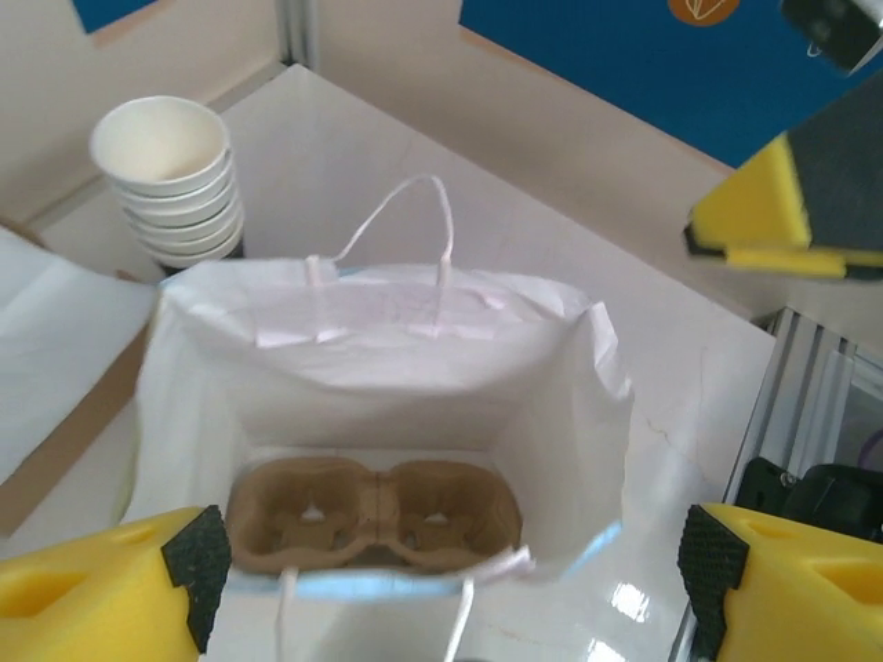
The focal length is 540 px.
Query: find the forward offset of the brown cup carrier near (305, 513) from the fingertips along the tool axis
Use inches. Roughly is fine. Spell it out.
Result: ten inches
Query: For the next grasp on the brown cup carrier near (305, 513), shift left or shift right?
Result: left
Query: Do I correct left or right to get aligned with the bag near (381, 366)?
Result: left
